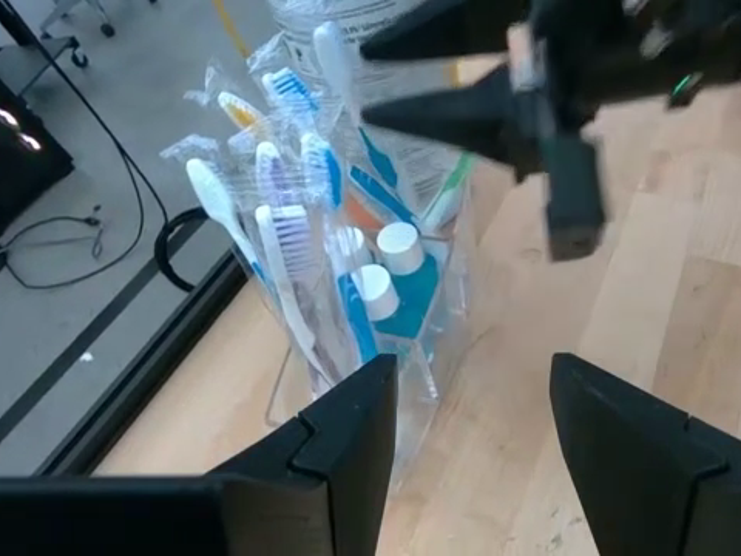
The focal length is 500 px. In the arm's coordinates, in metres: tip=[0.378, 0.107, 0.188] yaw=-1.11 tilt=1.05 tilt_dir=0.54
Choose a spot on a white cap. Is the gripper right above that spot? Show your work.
White cap: pixel (399, 241)
Spot straight below the gripper: below the picture
Error right in the picture ≈ -0.037 m
Error up in the picture ≈ 0.132 m
Picture right, in the arm's axes = (cos(yaw), sin(yaw)) = (cos(-1.11), sin(-1.11)) = (0.445, -0.896)
Picture up, in the arm's axes = (-sin(yaw), cos(yaw)) = (0.896, 0.445)
Move = error right × picture right + error up × picture up = -0.037 × (0.445, -0.896) + 0.132 × (0.896, 0.445) = (0.102, 0.092) m
Goal = tip + move = (0.378, 0.107) + (0.102, 0.092) = (0.480, 0.199) m
Length of the move = √(0.102² + 0.092²) = 0.137 m
Lined up (within 0.02 m)? 0.137 ≥ 0.02, so no
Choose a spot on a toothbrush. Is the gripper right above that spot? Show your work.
Toothbrush: pixel (337, 59)
Spot straight below the gripper: below the picture
Error right in the picture ≈ -0.059 m
Error up in the picture ≈ 0.197 m
Picture right, in the arm's axes = (cos(yaw), sin(yaw)) = (cos(-1.11), sin(-1.11)) = (0.445, -0.896)
Picture up, in the arm's axes = (-sin(yaw), cos(yaw)) = (0.896, 0.445)
Move = error right × picture right + error up × picture up = -0.059 × (0.445, -0.896) + 0.197 × (0.896, 0.445) = (0.150, 0.141) m
Goal = tip + move = (0.378, 0.107) + (0.150, 0.141) = (0.528, 0.248) m
Length of the move = √(0.150² + 0.141²) = 0.206 m
Lined up (within 0.02 m)? 0.206 ≥ 0.02, so no
